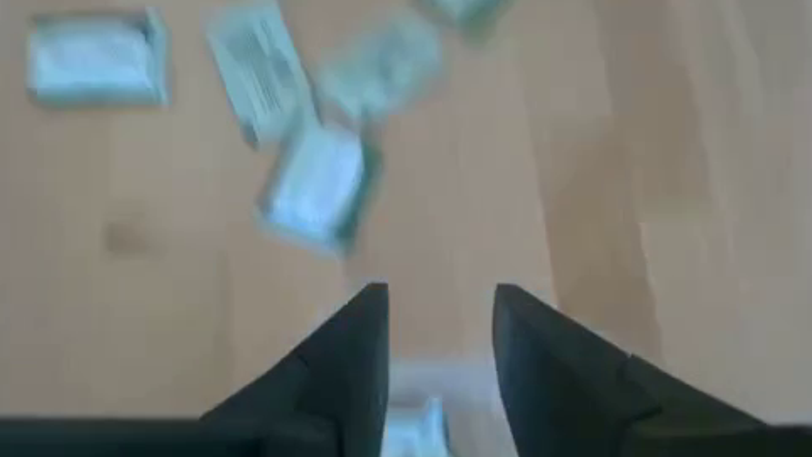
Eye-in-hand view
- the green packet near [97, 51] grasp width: 5.4 cm.
